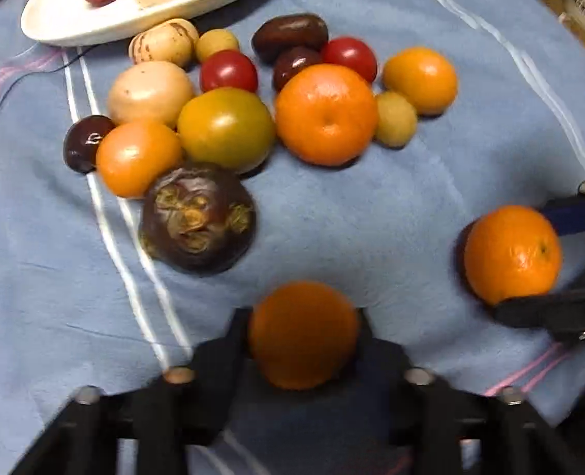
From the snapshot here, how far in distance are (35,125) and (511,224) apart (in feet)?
0.865

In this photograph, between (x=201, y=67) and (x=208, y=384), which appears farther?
(x=201, y=67)

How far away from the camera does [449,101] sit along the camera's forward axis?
5.62 inches

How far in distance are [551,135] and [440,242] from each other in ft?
0.464

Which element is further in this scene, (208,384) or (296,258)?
(296,258)

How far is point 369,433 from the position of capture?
0.108 metres

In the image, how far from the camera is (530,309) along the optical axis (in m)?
0.094

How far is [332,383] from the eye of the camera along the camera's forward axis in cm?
11.4

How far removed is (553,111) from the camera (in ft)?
0.550

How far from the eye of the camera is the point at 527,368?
115mm

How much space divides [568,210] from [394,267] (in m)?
0.091

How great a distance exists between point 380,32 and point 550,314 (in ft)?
0.635

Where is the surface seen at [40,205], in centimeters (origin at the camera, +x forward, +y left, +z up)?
(12.9, 13.5, 1.7)

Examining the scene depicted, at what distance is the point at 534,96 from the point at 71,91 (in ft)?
1.075

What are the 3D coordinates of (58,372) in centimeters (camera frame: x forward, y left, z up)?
(10.7, 10.9, -6.2)

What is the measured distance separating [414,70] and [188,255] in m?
0.136

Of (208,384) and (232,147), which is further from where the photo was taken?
(232,147)

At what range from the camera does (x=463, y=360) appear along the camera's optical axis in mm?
117

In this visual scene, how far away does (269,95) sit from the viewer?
15.5 cm

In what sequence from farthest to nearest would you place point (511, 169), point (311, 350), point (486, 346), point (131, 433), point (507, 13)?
1. point (507, 13)
2. point (511, 169)
3. point (486, 346)
4. point (311, 350)
5. point (131, 433)

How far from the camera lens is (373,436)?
0.108 m

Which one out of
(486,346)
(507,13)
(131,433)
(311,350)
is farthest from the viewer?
(507,13)

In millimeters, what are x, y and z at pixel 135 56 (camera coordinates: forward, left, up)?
(140, 88, 100)
